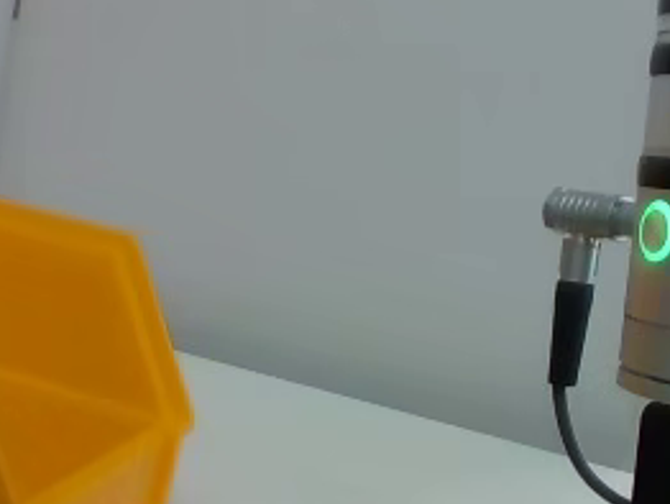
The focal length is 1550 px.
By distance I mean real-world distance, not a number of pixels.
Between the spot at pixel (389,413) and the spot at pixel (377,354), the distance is five centimetres.
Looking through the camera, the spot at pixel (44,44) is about ninety-one centimetres away.
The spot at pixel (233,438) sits seventy-four centimetres from the camera.
